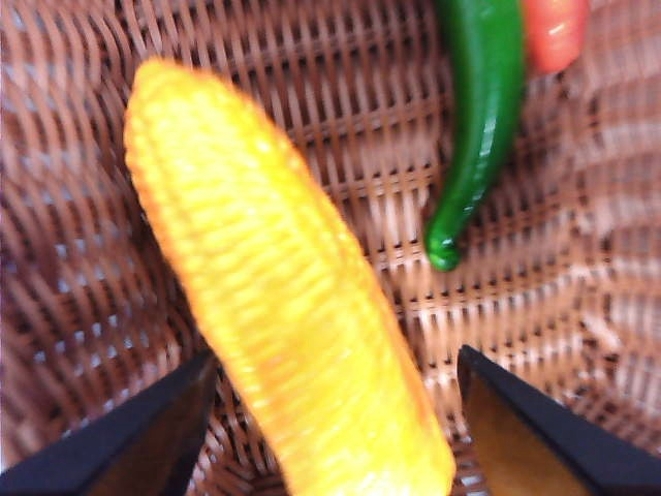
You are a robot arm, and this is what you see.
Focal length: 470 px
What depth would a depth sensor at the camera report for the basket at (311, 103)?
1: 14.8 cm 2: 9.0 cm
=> 1
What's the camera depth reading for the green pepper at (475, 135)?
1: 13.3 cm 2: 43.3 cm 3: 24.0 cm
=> 1
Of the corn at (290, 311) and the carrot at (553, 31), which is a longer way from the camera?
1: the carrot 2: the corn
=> 1
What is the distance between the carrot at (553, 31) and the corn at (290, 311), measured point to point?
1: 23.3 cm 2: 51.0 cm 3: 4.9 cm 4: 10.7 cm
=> 4
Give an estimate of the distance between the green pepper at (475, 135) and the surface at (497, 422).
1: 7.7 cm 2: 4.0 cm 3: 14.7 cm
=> 1
